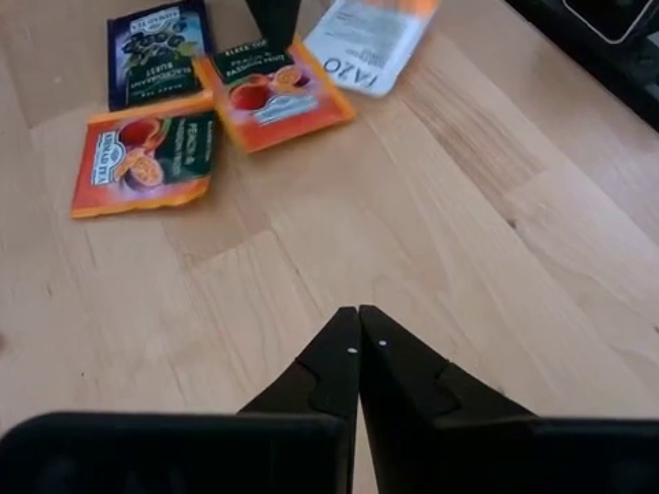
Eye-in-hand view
What's the 3D distance pixel (195,25) to pixel (647,295)? Give it in centimetres. Return JSON.
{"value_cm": 27.3}
Checking: how far is pixel (195,25) from my camera right now? Give it in centimetres. Return JSON.
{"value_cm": 26.5}
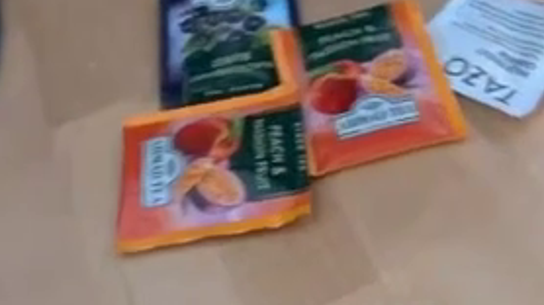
What's the 3D distance pixel (224,186) to pixel (308,294)? Give it in centimetres. Return JSON.
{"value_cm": 5.6}
Checking: how far is pixel (453,94) from my camera right now? Give it in centimetres. Return JSON.
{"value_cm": 25.1}
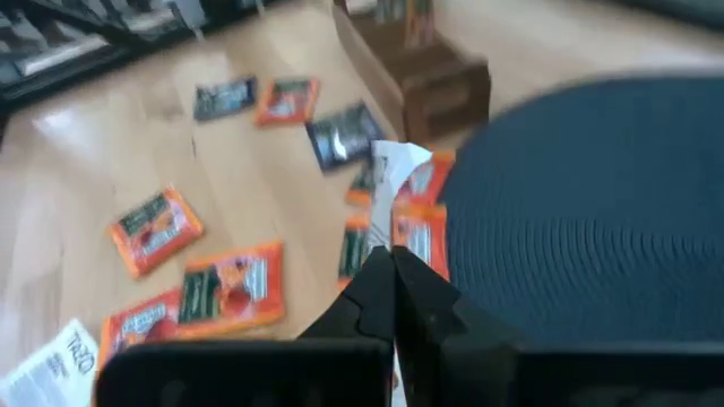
What's the 3D distance pixel (216,124) to pixel (223,143)? Give it in centimetres. Return JSON.
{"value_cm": 3.9}
Checking: how far is pixel (420,210) from my camera right now? Give it in centimetres. Return JSON.
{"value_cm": 27.8}
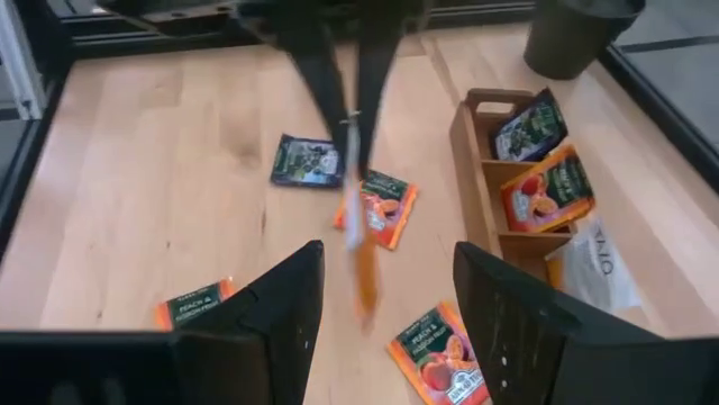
What's the 3D distance pixel (152,234) to pixel (603,91)? Give it in centimetres. Return JSON.
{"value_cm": 56.6}
Checking: how far is pixel (344,289) from my camera right now? Give it in centimetres. Return JSON.
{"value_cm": 32.1}
